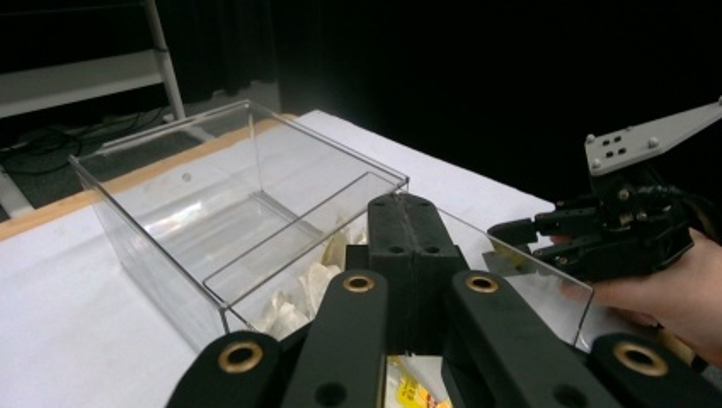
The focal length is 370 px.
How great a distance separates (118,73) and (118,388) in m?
1.772

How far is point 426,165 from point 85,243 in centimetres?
38.6

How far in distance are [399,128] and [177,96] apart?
1.169 meters

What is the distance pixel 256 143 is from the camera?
378 millimetres

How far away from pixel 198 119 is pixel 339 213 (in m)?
0.164

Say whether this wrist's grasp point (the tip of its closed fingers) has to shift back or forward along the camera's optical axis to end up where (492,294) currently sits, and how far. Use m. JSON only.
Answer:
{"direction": "back", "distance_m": 0.044}

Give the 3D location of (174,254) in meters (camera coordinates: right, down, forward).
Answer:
(-0.173, 0.046, 0.341)

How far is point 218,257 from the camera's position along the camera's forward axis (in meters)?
0.341

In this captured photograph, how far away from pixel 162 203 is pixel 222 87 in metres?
2.068

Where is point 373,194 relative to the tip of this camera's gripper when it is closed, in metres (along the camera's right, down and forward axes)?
(-0.001, -0.014, 0.152)

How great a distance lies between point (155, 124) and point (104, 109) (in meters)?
0.252

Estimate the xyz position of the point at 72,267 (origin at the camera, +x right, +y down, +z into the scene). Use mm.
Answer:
(-255, 56, 323)

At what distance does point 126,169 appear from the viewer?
0.290 metres

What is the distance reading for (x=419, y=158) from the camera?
50.6 centimetres

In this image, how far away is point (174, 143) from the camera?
1.027 ft

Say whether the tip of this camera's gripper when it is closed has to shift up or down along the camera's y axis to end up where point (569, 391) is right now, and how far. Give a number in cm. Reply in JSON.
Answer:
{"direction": "down", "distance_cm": 1.7}

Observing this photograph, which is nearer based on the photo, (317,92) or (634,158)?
(634,158)

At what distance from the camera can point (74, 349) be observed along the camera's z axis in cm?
26.6

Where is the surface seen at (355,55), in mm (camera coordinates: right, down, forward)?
(-22, -513, 1268)

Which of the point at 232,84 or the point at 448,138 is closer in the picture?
the point at 448,138

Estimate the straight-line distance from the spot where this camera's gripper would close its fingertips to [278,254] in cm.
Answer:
12.5

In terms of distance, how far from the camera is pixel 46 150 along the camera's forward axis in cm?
163.7

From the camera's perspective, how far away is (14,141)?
5.435ft

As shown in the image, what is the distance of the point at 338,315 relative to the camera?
6.3 cm

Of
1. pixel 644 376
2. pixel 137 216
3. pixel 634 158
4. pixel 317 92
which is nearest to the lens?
pixel 644 376

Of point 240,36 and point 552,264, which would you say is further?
point 240,36

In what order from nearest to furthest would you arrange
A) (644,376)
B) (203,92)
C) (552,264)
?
(644,376) → (552,264) → (203,92)
